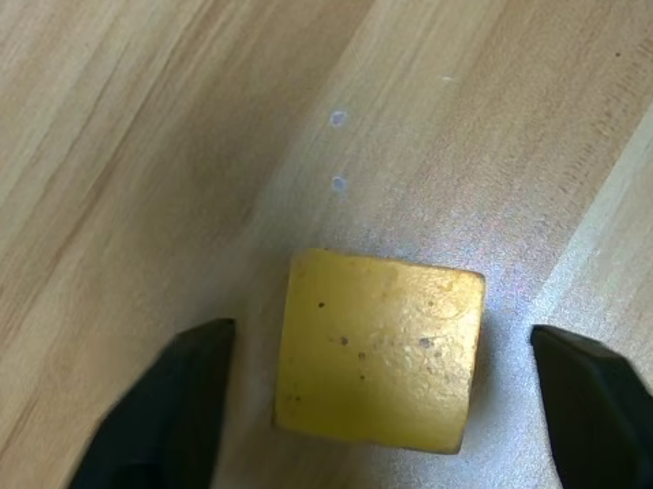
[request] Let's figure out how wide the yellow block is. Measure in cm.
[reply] 3.8
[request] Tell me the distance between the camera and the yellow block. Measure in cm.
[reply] 10.4
